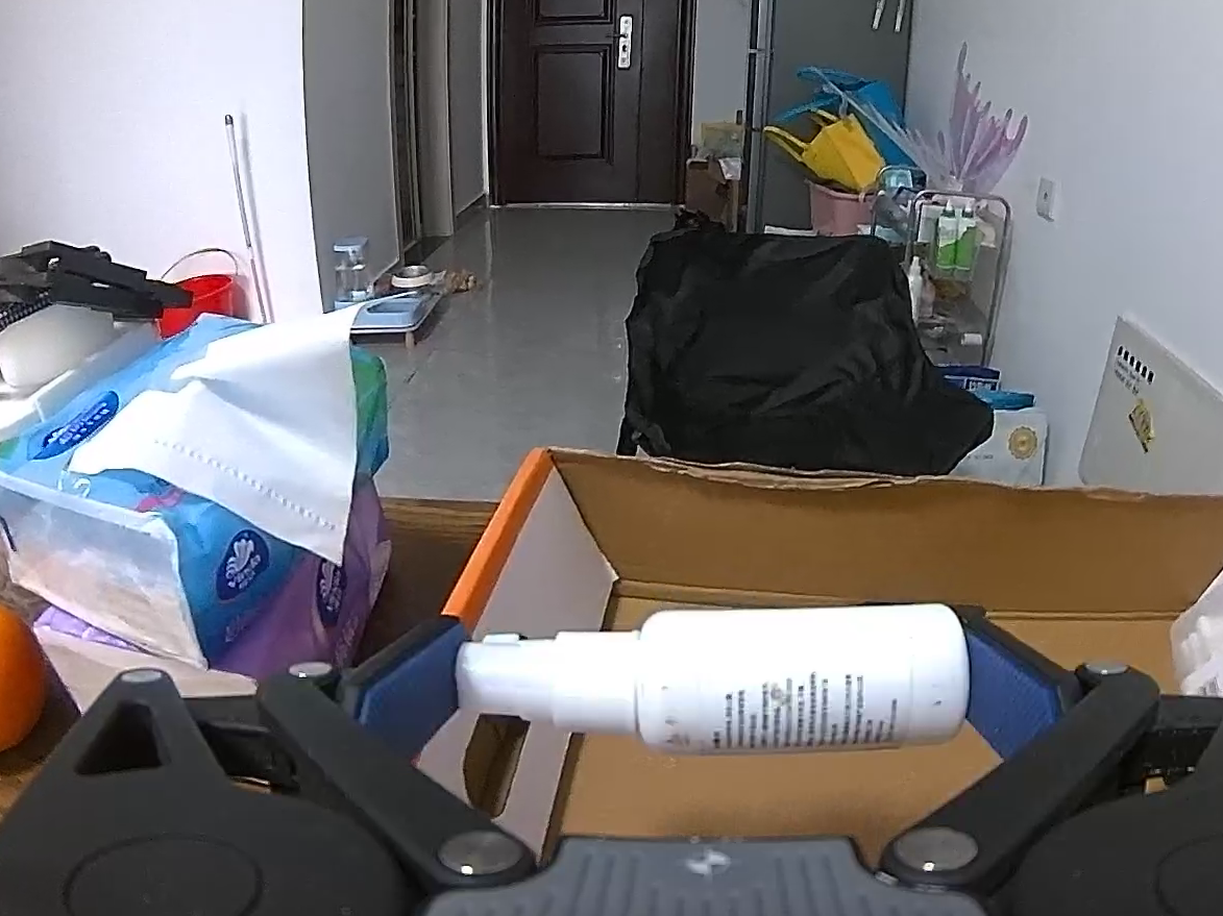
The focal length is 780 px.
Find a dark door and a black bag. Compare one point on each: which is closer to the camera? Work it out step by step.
Dark door: pixel (590, 31), depth ≈ 389.6 cm
Black bag: pixel (788, 355), depth ≈ 133.3 cm
Comparison: 133.3 < 389.6
Closer: black bag
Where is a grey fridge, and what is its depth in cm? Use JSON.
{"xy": [830, 20], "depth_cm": 241.8}
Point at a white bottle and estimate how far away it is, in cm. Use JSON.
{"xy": [788, 677], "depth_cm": 12.4}
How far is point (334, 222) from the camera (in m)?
2.384
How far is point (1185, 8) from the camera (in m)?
0.948
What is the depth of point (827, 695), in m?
0.123
